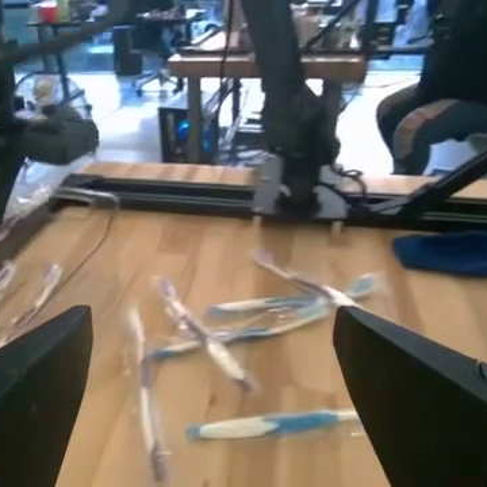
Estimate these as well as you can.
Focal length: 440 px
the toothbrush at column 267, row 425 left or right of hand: right
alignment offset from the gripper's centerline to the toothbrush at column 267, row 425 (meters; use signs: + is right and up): 0.057, -0.193
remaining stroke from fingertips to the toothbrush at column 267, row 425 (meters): 0.179
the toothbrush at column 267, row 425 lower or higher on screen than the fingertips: lower
